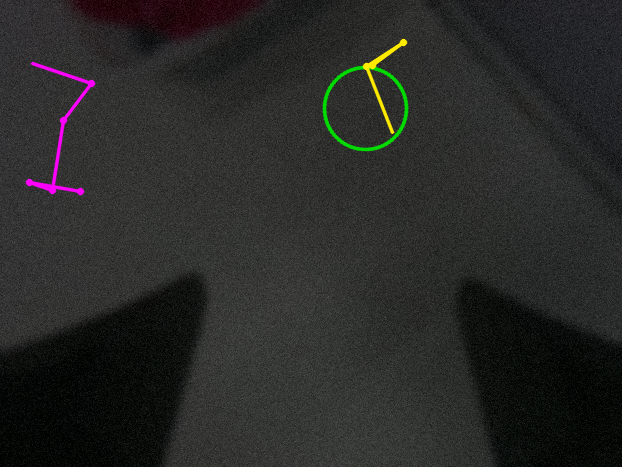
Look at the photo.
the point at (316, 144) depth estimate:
37cm
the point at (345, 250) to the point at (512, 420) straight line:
26cm
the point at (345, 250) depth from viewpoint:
36cm
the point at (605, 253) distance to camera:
32cm
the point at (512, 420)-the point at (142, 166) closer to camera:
The point at (512, 420)
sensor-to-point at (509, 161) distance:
34cm
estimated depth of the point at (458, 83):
36cm
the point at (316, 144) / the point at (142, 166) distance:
16cm
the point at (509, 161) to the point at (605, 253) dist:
10cm
